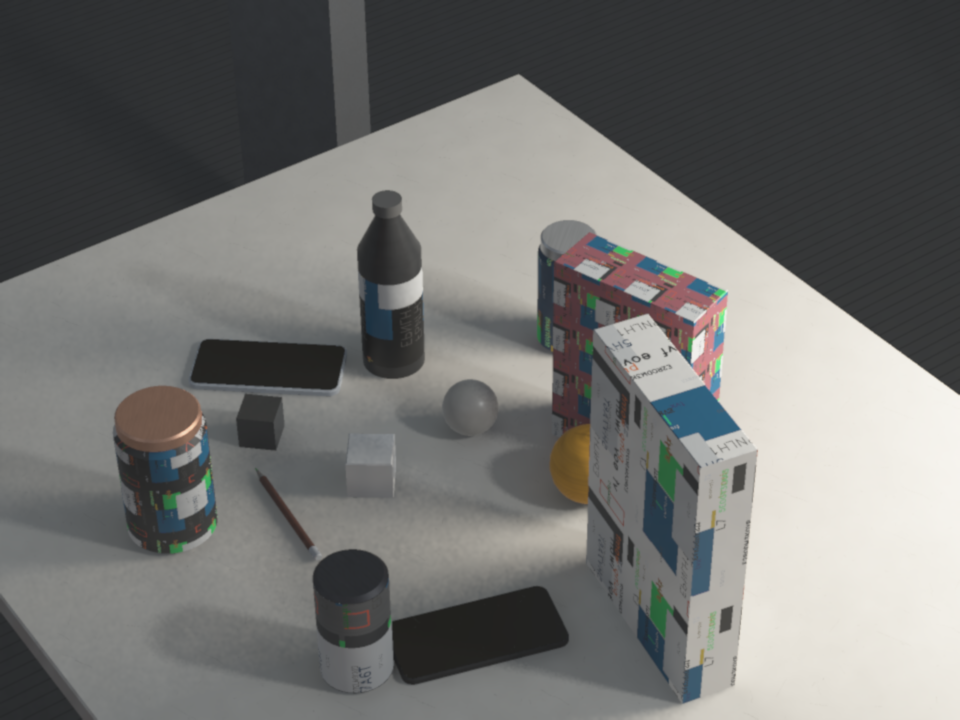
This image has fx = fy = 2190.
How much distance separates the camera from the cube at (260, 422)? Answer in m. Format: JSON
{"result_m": 2.17}
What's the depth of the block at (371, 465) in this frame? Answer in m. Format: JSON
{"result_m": 2.11}
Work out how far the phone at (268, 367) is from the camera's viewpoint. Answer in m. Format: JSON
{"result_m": 2.28}
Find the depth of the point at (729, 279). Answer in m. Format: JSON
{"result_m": 2.40}
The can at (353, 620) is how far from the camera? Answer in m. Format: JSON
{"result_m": 1.88}
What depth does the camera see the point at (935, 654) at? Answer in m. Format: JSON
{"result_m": 1.98}
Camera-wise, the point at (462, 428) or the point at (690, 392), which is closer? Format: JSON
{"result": "point at (690, 392)"}
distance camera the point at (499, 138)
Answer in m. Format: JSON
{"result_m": 2.62}
